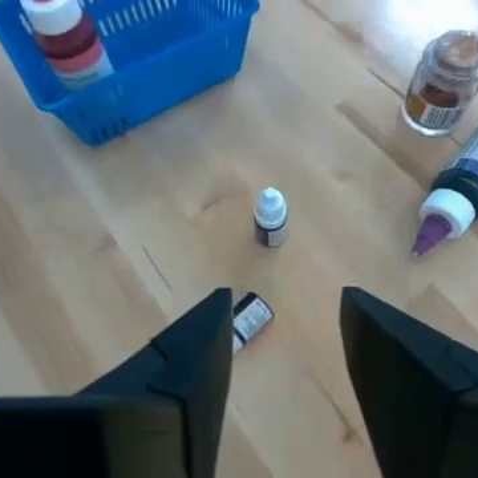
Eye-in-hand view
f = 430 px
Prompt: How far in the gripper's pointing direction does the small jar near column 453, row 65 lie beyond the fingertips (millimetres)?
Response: About 173 mm, forward only.

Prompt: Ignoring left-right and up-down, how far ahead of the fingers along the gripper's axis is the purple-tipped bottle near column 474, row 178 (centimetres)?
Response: Approx. 14.2 cm.

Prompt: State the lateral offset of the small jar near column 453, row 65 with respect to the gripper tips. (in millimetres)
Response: Probably 104 mm right.

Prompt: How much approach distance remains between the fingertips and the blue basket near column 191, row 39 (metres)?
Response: The blue basket near column 191, row 39: 0.195 m.

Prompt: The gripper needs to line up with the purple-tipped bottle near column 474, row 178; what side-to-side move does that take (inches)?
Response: Close to 4.4 in right.

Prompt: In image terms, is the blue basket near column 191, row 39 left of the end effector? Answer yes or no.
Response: yes

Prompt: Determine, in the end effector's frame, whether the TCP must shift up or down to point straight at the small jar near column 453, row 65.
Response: In gripper coordinates, pointing straight at the small jar near column 453, row 65 requires the gripper to move up.

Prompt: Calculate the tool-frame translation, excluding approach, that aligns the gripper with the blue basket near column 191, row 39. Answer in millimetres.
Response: It's 50 mm left and 77 mm up in the gripper's frame.

